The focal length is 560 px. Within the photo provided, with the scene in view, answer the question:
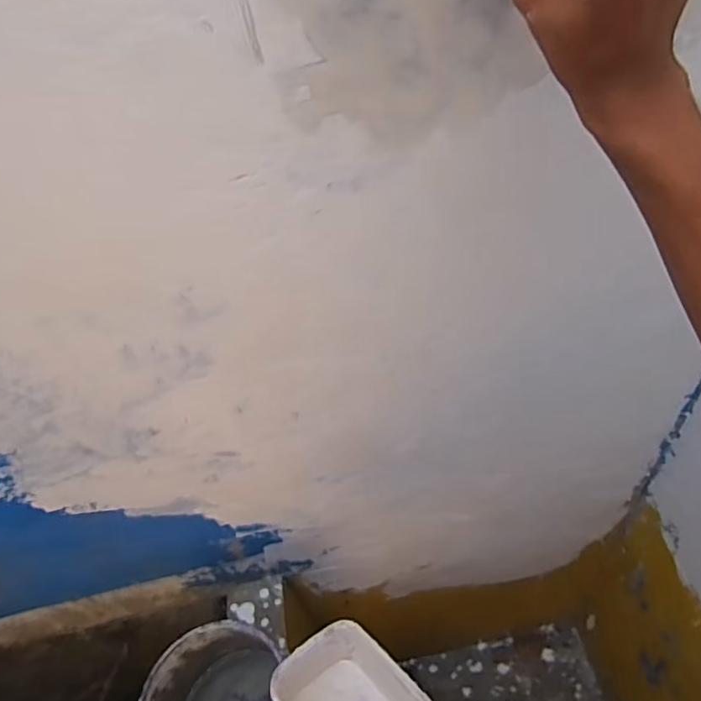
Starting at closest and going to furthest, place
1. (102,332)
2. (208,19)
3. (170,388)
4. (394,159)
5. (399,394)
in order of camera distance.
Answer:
1. (208,19)
2. (394,159)
3. (102,332)
4. (170,388)
5. (399,394)

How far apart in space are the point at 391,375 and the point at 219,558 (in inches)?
18.40

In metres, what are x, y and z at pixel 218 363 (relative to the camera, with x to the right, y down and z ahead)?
(-0.123, 0.013, 0.543)

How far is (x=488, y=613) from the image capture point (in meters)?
1.50

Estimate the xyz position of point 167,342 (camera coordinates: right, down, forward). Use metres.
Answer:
(-0.162, -0.006, 0.518)

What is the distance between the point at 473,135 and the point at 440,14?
8.5 centimetres

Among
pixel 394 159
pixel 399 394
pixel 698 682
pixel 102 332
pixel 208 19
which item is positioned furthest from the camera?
pixel 698 682

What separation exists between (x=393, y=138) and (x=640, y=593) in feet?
3.34

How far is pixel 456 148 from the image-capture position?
420 mm

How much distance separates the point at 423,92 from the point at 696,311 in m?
0.23

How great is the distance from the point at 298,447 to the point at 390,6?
0.47m

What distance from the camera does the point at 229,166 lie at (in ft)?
1.33

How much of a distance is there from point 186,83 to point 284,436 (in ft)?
1.27

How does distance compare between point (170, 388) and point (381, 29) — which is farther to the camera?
point (170, 388)

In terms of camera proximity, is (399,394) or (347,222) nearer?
(347,222)

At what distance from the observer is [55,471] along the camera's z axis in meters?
0.63

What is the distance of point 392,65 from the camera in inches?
14.70

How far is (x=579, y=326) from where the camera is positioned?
0.64 m

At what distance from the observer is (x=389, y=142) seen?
0.41m

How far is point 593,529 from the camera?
1.03m

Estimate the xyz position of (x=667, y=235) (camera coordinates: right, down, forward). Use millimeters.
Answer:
(178, -64, 308)

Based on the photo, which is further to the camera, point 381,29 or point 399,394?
point 399,394

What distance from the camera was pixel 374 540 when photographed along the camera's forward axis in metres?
0.90
